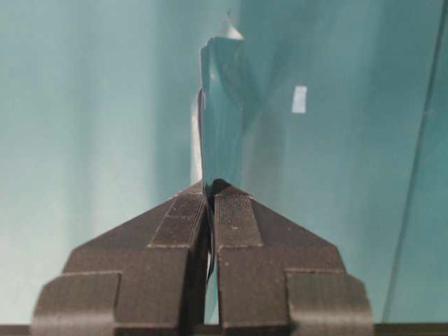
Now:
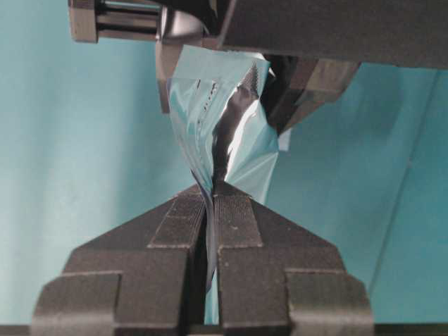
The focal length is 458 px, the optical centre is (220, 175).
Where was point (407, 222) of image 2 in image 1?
[428, 171]
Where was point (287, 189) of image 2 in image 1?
[308, 149]
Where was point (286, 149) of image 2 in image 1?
[303, 112]
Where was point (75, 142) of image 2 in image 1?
[112, 122]
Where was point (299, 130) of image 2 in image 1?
[313, 92]
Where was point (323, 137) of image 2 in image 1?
[337, 96]
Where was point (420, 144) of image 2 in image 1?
[432, 93]
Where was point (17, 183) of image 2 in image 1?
[65, 164]
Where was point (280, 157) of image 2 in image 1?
[298, 119]
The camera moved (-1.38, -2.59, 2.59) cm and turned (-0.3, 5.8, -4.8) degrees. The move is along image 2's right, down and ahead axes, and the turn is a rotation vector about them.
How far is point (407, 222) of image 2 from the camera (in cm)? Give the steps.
Match in image 1: (428, 171)
Lens distortion: small
Corrected for the turn = (428, 171) rotated by (0.3, -5.8, 4.8) degrees = (374, 184)
Disparity in y = 184 - 222 = -38 px
Pixels from centre = 184 - 175 = 9 px
Depth = (focal length × move down - pixels from centre × move ahead) / disparity = (458 × (-2.59) - 9 × 2.59) / (-38) = (-1186.22 - 23.31) / (-38) = -1209.53 / (-38) = 31.8 cm
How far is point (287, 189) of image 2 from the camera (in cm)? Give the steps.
Match in image 1: (308, 149)
Lens distortion: small
Corrected for the turn = (308, 149) rotated by (0.3, -5.8, 4.8) degrees = (263, 152)
Disparity in y = 152 - 189 = -37 px
Pixels from centre = 152 - 175 = -23 px
Depth = (focal length × move down - pixels from centre × move ahead) / disparity = (458 × (-2.59) - (-23) × 2.59) / (-37) = (-1186.22 - (-59.57)) / (-37) = -1126.65 / (-37) = 30.5 cm
